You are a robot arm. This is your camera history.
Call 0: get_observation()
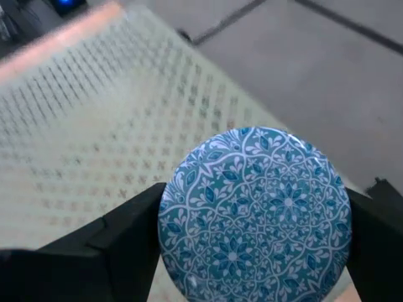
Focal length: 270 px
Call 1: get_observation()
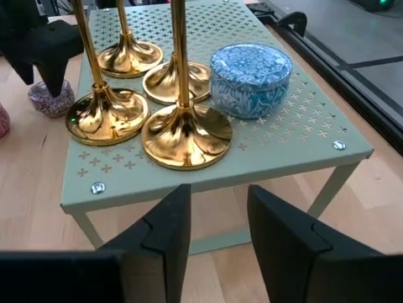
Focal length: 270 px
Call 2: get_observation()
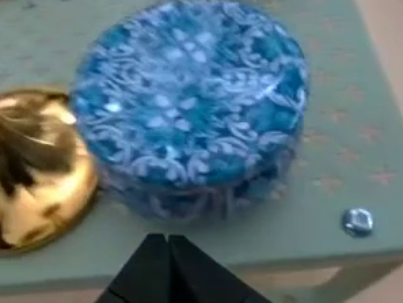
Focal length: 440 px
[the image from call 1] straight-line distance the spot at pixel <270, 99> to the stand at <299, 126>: 0.033 m
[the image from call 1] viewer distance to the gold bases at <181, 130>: 0.188 m
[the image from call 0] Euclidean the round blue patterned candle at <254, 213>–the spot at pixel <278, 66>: 1.549 m
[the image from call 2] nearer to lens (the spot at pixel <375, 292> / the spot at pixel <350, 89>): the spot at pixel <350, 89>
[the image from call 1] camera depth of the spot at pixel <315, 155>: 0.191 m
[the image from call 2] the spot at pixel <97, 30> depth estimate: 0.180 m
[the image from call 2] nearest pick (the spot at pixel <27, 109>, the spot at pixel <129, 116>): the spot at pixel <129, 116>
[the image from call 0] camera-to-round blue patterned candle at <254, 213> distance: 0.079 m
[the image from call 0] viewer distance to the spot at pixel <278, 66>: 1.484 m
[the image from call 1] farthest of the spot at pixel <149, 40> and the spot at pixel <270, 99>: the spot at pixel <149, 40>
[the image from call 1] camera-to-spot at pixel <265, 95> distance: 0.195 m
